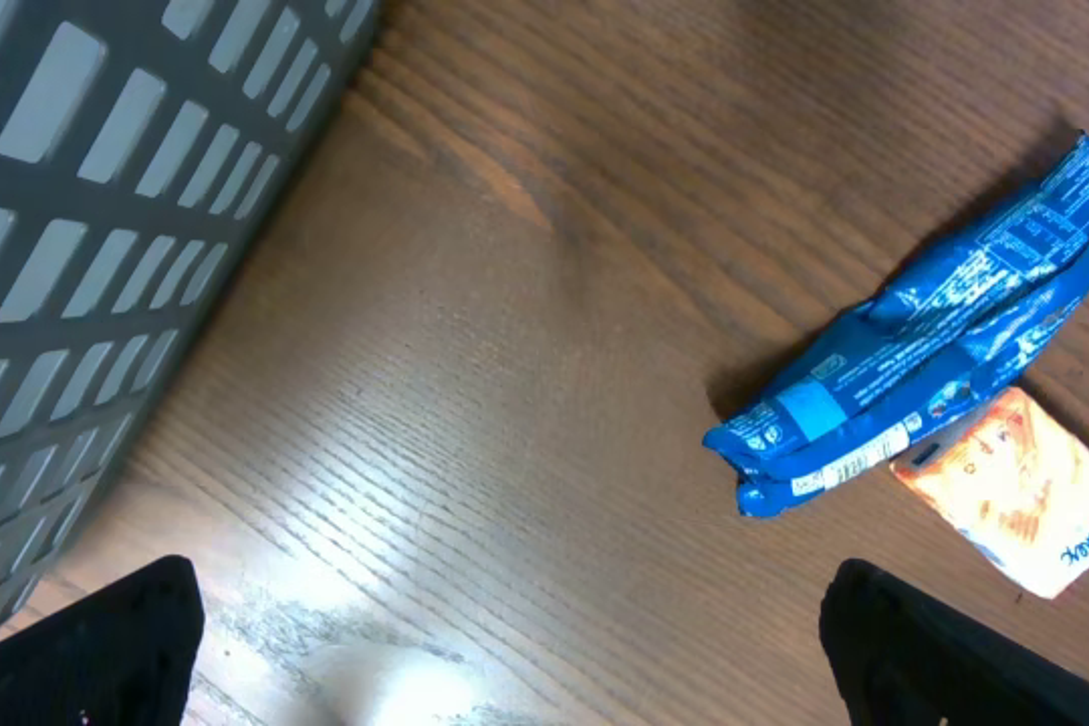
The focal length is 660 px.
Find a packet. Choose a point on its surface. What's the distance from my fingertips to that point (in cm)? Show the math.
Where the fingertips would meet: at (500, 596), depth ≈ 9.5 cm
Packet: at (916, 355), depth ≈ 25.3 cm
Forward = object depth − fingertip depth = 25.3 − 9.5 = 15.8 cm
Right of the fingertips ≈ 16.0 cm
Down from the fingertips ≈ -3.7 cm
Total distance = √(forward² + right² + down²) = √(15.8² + 16.0² + (-3.7)²) = 22.8 cm
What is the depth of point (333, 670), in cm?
29.6
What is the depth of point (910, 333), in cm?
25.8
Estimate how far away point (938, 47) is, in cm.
27.0
